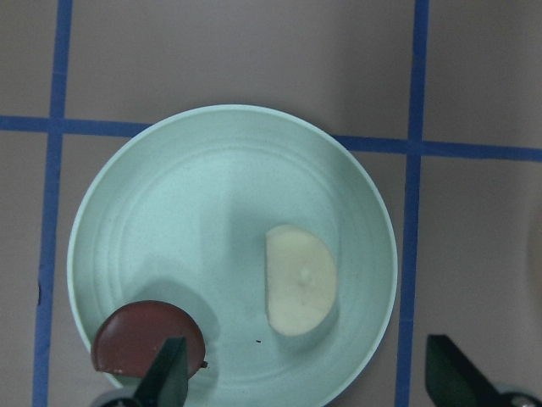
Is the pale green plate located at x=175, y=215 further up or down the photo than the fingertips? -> up
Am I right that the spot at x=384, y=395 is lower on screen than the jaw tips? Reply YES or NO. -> YES
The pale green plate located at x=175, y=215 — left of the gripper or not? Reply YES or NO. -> YES
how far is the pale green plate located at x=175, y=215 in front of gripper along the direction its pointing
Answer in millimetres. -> 100 millimetres
